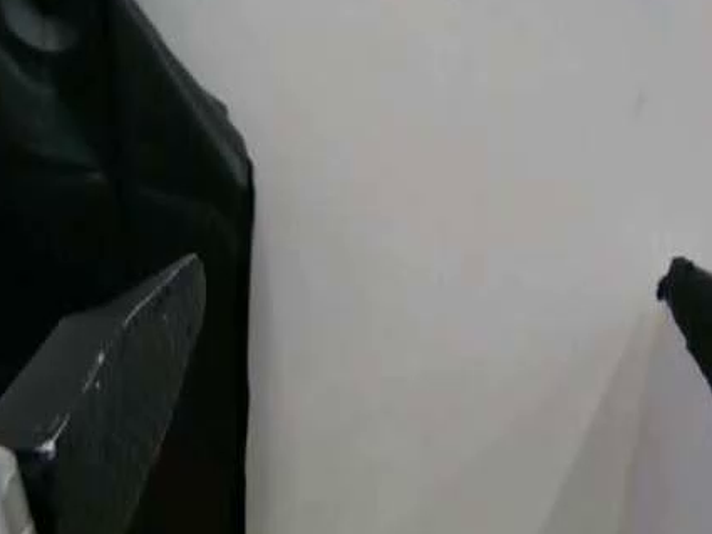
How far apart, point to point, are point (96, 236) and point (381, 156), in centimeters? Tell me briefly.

The segment joining point (96, 236) and point (381, 156) has a length of 21.6 cm.

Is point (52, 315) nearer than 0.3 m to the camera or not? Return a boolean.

false

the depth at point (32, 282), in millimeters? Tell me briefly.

The distance from the camera to point (32, 282) is 405 mm.

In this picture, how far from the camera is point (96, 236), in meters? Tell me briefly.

Point (96, 236) lies at roughly 0.400 m from the camera.

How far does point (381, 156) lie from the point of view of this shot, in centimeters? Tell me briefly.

Along the camera's viewing axis, point (381, 156) is 43.1 cm out.

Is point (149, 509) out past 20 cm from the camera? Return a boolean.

true

